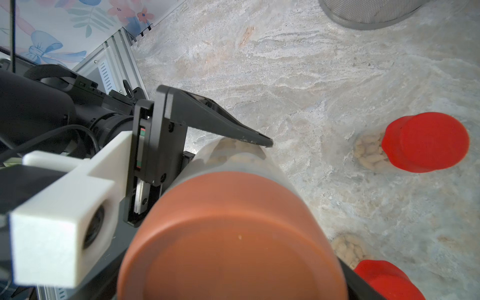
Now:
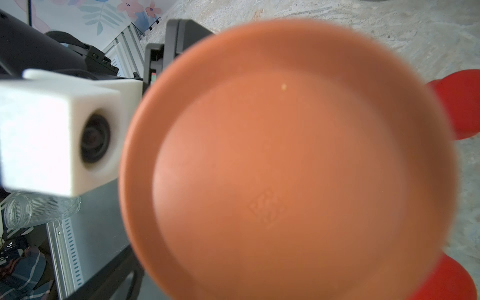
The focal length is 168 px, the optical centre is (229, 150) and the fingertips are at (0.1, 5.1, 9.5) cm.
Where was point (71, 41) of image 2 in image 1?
[57, 74]
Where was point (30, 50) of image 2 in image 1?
[17, 104]
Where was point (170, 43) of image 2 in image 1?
[159, 107]
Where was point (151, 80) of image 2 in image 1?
[140, 136]
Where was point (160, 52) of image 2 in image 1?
[149, 111]
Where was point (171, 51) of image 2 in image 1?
[159, 113]
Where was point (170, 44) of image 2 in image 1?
[159, 107]
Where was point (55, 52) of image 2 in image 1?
[43, 102]
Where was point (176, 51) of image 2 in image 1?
[164, 115]
